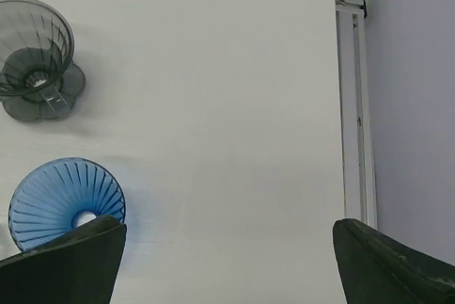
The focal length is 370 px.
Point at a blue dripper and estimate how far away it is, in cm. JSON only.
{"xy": [67, 205], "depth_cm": 36.5}
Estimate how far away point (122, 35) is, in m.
0.453
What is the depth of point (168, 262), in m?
0.392
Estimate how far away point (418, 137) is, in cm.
43.1
